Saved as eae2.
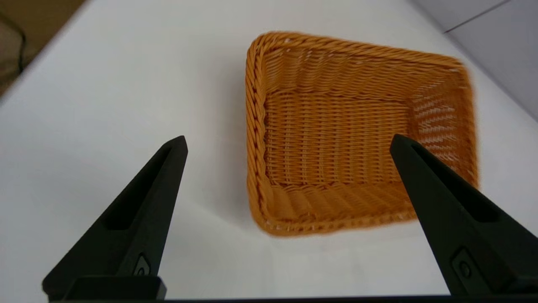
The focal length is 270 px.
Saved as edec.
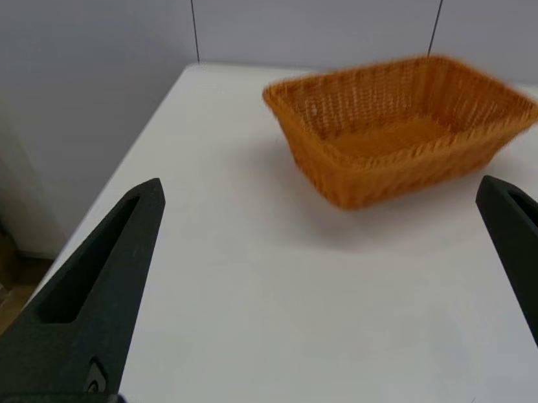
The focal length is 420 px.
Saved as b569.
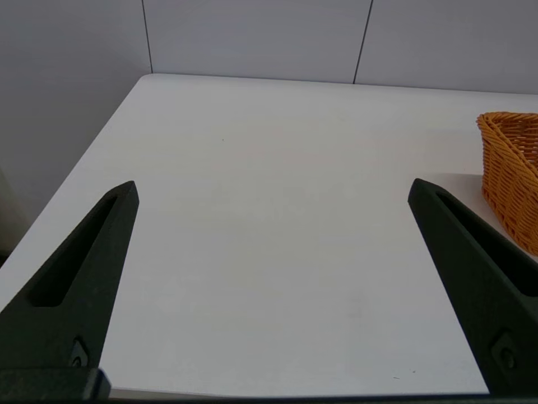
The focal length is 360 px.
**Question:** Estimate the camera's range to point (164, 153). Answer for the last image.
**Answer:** 49.8 centimetres

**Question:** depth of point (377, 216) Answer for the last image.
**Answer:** 43.3 centimetres

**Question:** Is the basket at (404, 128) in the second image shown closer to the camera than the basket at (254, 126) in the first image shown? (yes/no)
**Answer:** no

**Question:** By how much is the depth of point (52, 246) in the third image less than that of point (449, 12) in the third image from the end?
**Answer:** 6.9 centimetres

